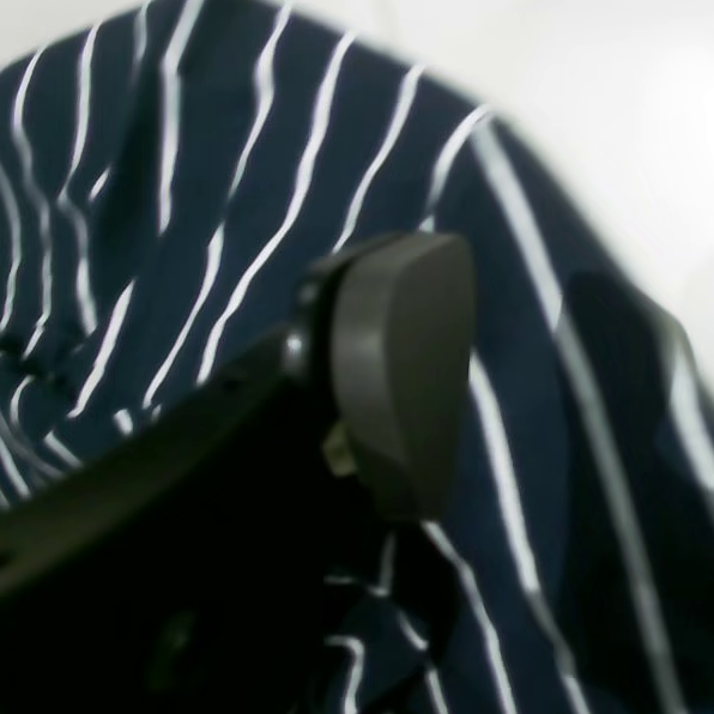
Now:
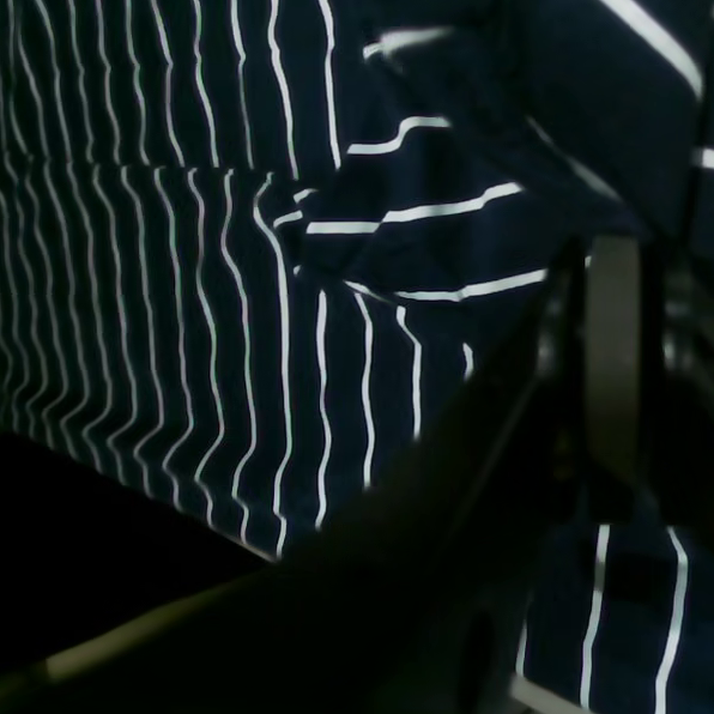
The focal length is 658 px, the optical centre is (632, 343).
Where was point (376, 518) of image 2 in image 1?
on the gripper
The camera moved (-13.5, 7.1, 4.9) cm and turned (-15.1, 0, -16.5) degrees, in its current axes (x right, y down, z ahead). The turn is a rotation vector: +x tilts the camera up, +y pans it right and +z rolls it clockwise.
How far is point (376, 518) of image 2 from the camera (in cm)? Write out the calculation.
Same point in image 1: it moves with the camera, so can't triangulate
Depth ≈ 6.3 cm
